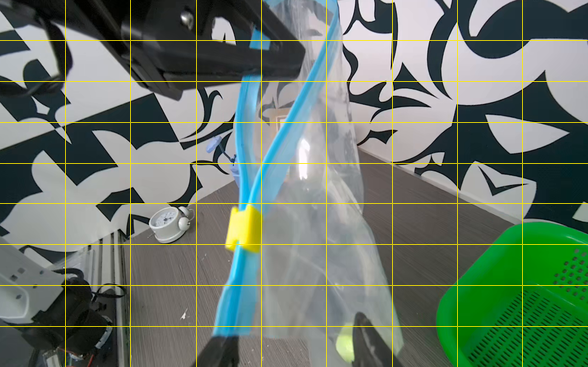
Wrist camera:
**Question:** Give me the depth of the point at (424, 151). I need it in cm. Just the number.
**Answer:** 58.4

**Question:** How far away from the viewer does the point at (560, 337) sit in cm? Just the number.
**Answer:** 30.0

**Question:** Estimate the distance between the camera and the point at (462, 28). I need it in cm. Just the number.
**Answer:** 41.4

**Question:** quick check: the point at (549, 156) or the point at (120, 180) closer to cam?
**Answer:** point at (549, 156)

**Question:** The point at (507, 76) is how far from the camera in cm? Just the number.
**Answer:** 39.2

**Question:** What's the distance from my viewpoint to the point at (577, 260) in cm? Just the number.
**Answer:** 30.7

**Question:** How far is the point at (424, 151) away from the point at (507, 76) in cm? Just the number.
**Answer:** 21.6

